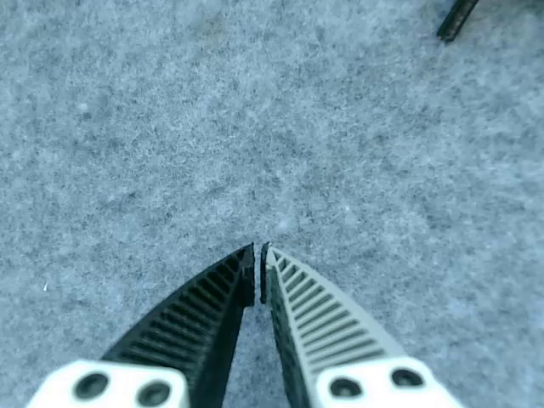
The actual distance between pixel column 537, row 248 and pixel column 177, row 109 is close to 118 millimetres.
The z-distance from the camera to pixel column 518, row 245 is 106 millimetres.
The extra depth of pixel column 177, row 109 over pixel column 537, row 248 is 27 millimetres.
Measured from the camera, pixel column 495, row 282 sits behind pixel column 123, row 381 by 36 millimetres.
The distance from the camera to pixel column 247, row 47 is 125 millimetres.
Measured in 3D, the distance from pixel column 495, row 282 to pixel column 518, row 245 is 12 millimetres.
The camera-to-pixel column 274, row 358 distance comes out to 125 millimetres.
